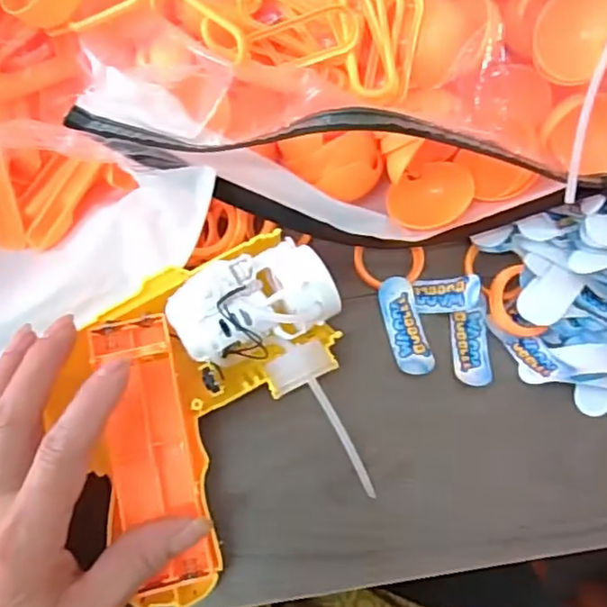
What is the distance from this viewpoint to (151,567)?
0.233 metres

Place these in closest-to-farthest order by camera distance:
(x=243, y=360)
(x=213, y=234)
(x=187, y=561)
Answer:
(x=187, y=561)
(x=243, y=360)
(x=213, y=234)

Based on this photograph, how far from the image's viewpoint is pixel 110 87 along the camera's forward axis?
26.6cm

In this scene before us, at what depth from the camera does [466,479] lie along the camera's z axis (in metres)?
0.287

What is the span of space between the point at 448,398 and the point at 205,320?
12.2cm

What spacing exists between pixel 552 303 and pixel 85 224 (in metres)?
0.228

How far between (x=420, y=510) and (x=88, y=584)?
14.4cm

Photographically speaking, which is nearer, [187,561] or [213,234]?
[187,561]

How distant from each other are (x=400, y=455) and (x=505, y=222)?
123 mm

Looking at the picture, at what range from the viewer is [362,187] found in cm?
30.5

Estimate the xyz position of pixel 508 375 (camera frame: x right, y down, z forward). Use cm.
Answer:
(9.8, 3.4, 29.4)

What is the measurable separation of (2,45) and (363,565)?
0.300 metres

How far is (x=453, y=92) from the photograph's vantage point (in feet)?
0.906

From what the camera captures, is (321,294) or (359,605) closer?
(321,294)

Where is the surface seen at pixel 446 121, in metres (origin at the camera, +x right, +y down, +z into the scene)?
(0.064, -0.082, 0.278)

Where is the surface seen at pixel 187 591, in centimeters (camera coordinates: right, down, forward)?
(-4.8, 11.9, 25.5)

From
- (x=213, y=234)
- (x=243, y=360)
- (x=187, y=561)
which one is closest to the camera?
(x=187, y=561)

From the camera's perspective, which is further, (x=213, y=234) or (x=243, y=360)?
(x=213, y=234)

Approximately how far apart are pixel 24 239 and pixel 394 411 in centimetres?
20.0

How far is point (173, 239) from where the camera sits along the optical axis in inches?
11.25

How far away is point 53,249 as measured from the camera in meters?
0.303

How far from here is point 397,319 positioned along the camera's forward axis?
30.3 centimetres

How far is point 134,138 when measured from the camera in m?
0.259
